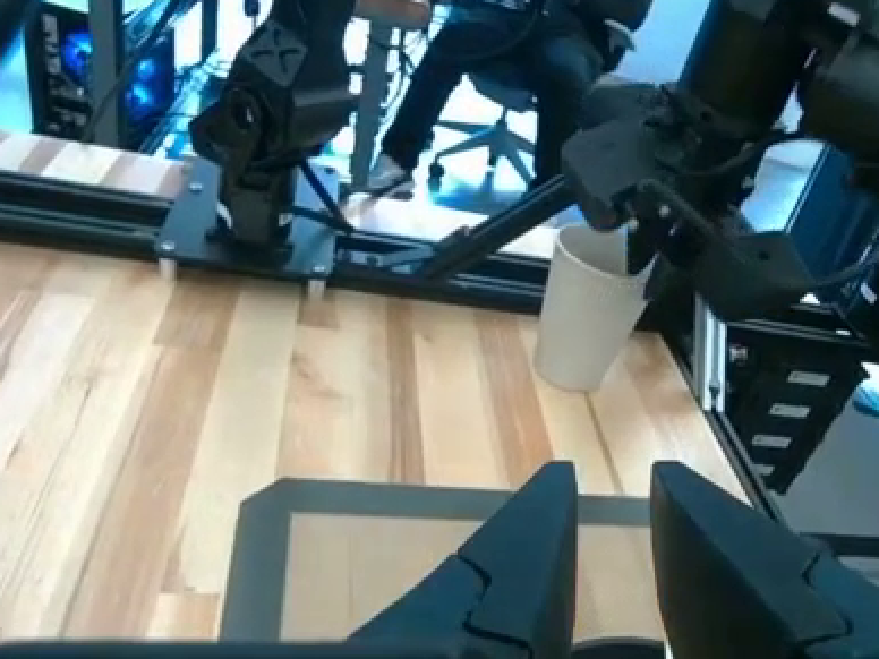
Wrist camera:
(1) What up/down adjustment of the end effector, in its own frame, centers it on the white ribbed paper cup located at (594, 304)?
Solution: 0.079 m down
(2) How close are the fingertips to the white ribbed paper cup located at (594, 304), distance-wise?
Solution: roughly 0.423 m
